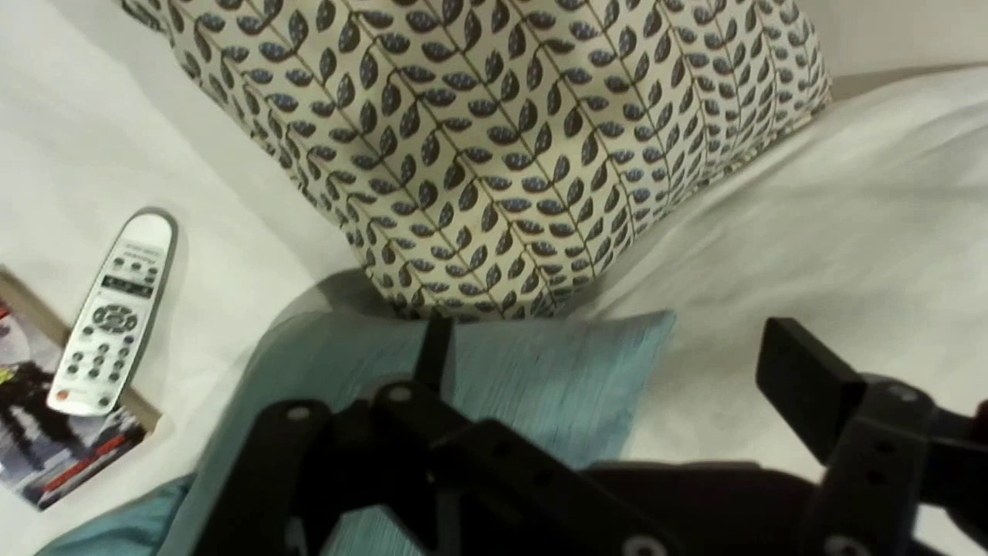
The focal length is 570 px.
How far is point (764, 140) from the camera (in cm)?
49.6
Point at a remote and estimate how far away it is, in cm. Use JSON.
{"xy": [116, 313], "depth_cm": 45.4}
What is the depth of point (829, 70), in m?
0.60
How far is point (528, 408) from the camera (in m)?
0.37
